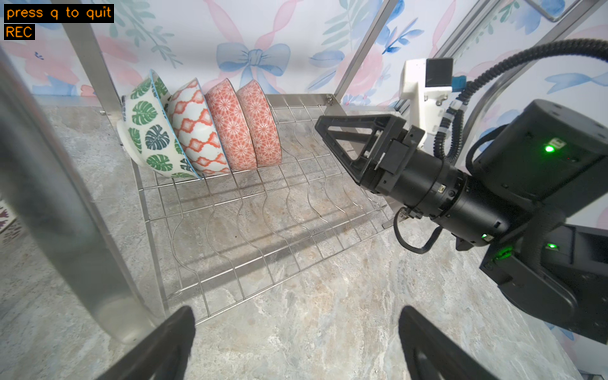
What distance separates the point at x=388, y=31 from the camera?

47.6 centimeters

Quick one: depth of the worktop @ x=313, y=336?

28.6 centimeters

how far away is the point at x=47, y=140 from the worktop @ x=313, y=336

30.8 centimeters

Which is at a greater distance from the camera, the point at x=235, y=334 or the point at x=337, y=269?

the point at x=337, y=269

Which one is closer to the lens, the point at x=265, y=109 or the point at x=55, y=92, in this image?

the point at x=265, y=109

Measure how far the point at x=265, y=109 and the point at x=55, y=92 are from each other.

35.2 centimeters

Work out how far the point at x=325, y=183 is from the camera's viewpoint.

42.0 centimeters

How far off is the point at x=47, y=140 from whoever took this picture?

7.2 centimeters

